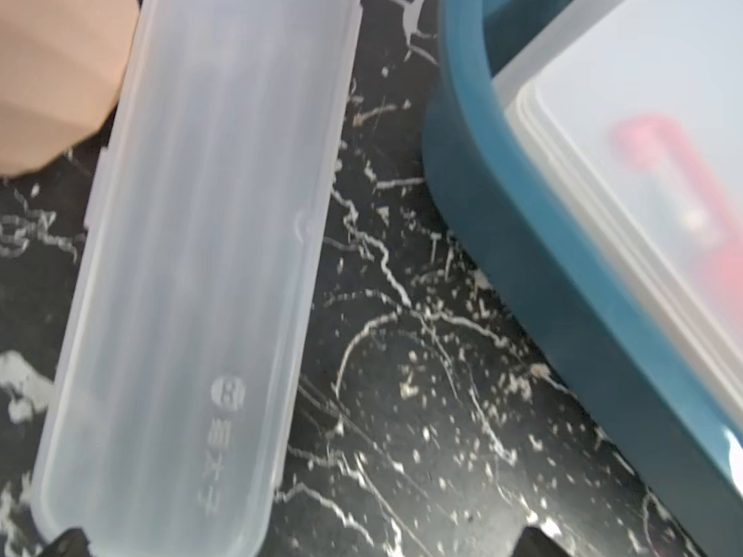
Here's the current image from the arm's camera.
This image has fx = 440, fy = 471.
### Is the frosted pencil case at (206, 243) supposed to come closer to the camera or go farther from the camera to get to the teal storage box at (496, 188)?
closer

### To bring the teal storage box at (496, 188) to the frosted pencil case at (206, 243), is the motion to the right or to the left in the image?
left

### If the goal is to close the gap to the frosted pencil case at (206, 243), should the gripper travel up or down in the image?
up

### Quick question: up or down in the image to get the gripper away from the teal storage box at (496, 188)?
down

